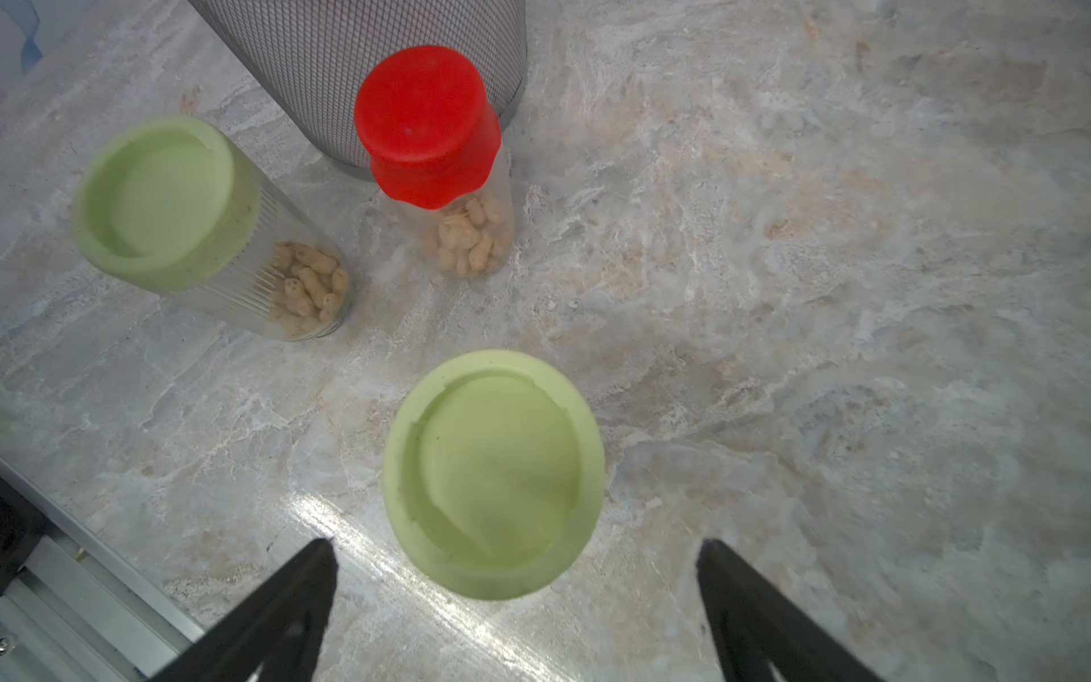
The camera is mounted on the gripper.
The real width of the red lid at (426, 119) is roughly 61 mm.
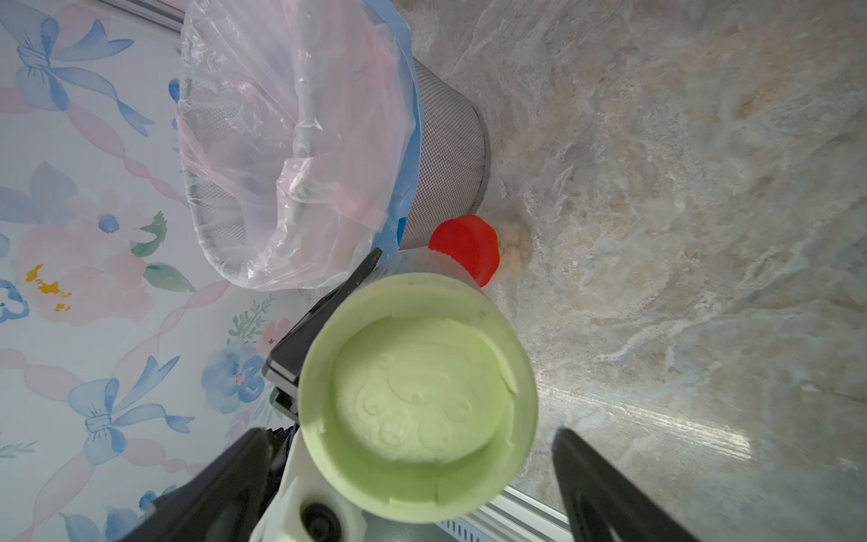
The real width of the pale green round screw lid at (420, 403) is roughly 72 mm.
